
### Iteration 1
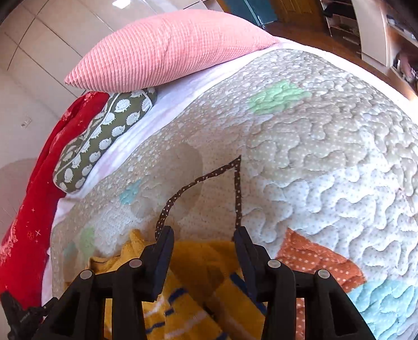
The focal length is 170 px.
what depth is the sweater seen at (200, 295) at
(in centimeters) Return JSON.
{"estimate_cm": 10.1}
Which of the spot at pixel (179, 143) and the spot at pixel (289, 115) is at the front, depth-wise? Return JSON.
{"estimate": "spot at pixel (289, 115)"}

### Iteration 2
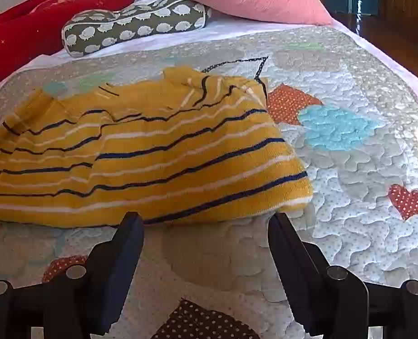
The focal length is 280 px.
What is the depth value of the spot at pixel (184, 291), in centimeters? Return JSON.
{"estimate_cm": 19.0}
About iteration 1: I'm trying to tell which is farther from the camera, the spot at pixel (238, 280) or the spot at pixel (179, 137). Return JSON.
{"estimate": "spot at pixel (179, 137)"}
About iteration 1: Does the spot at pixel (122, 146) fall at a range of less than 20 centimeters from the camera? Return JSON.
{"estimate": false}
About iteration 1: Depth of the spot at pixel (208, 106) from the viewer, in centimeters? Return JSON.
{"estimate_cm": 26.5}
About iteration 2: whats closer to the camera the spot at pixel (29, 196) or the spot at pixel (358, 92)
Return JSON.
{"estimate": "spot at pixel (29, 196)"}
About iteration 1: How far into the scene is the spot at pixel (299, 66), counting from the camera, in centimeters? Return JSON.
{"estimate_cm": 20.6}
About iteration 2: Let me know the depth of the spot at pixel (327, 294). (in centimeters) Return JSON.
{"estimate_cm": 6.8}
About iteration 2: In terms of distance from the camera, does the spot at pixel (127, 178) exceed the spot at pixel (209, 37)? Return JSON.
{"estimate": false}
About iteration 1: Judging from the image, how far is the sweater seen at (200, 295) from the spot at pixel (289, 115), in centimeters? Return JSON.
{"estimate_cm": 18.6}
